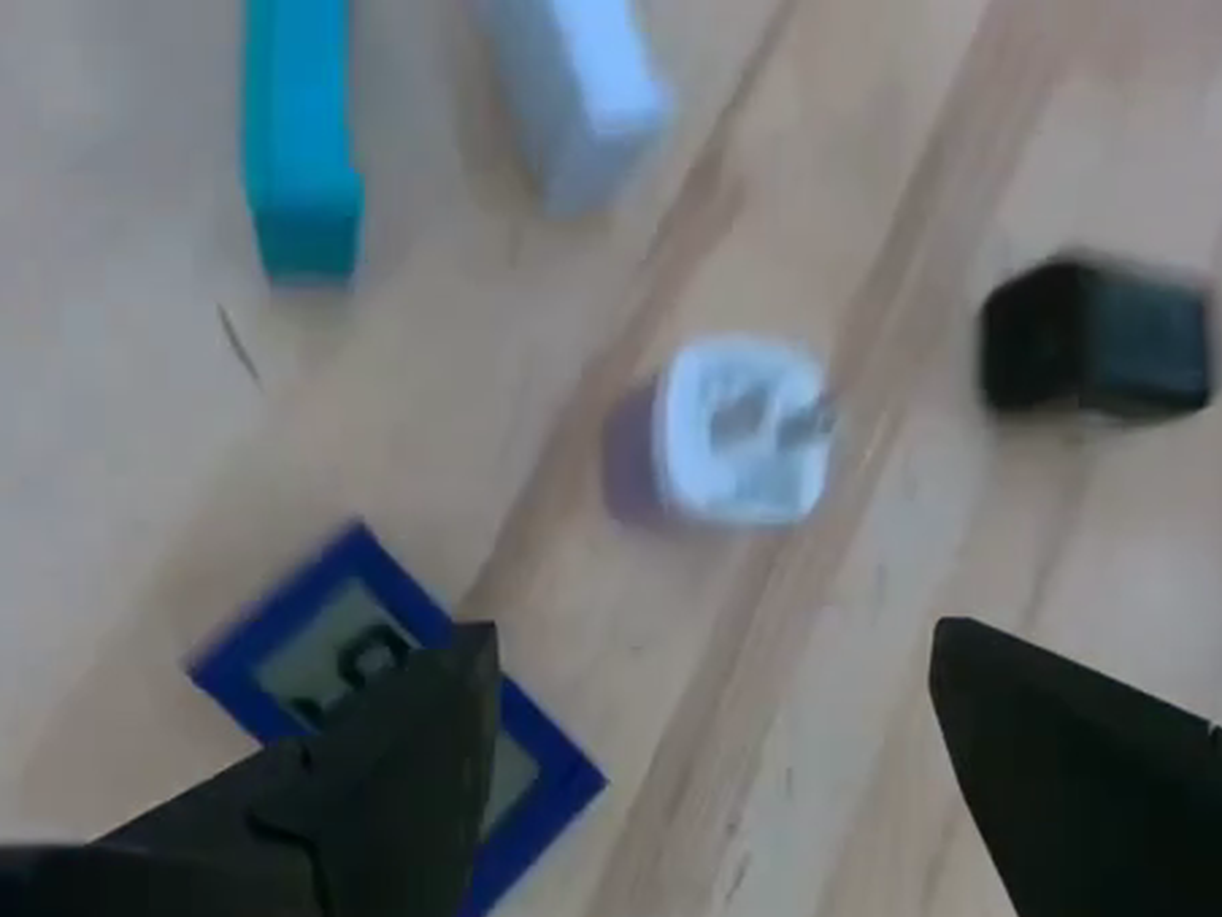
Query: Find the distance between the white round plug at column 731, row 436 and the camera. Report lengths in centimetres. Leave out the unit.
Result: 14.2
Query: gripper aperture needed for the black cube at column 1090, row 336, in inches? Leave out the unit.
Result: 1.2
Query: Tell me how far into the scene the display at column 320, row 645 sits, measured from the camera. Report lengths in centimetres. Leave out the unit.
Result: 13.8
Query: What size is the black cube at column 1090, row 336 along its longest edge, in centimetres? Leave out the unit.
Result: 4.7
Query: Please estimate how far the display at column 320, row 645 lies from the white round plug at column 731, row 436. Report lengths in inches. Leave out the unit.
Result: 2.9
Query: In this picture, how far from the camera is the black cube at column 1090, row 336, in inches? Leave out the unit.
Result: 6.9
